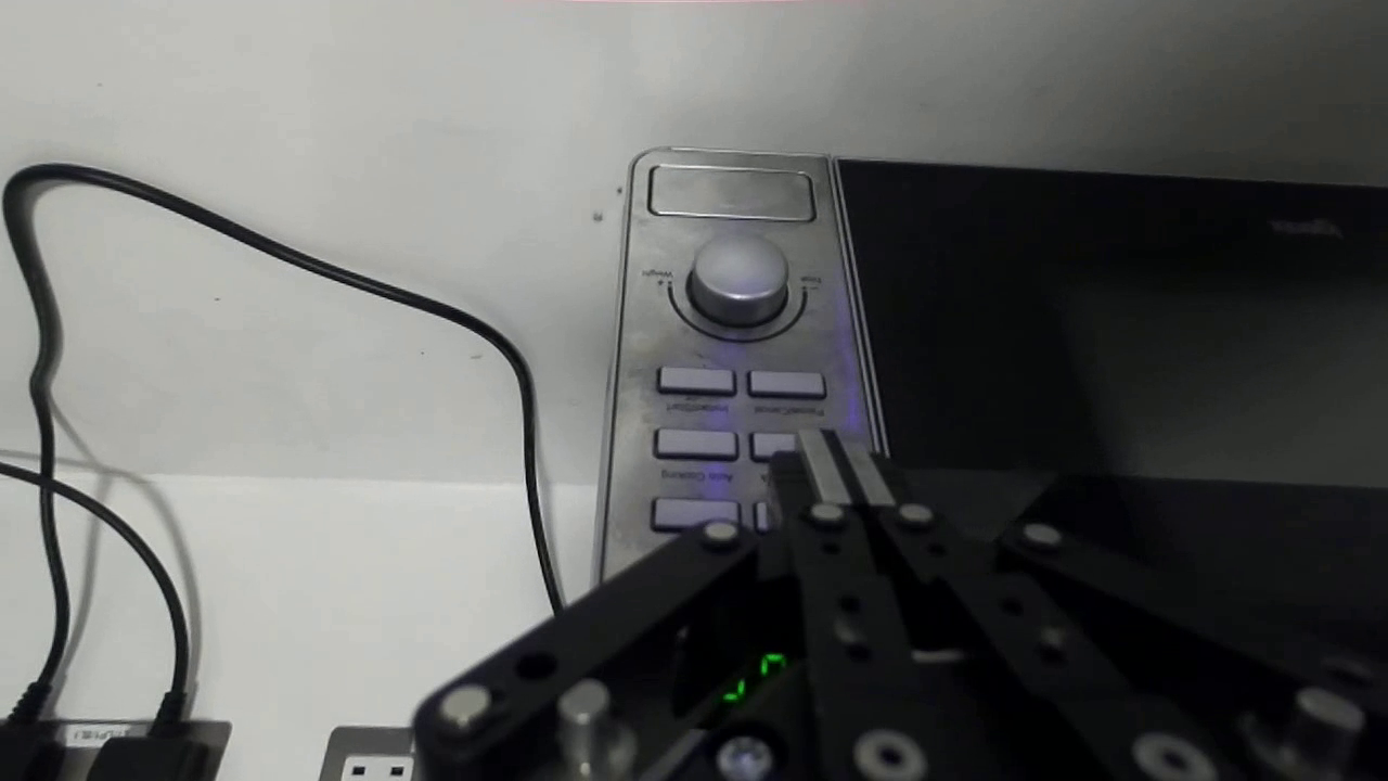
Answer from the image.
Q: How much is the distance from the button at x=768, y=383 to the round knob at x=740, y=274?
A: About 3.7cm.
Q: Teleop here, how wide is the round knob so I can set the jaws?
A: My estimate is 3.1cm.
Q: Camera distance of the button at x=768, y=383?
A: Looks like 22.0cm.
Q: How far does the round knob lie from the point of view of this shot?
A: The camera is 23.2cm from the round knob.
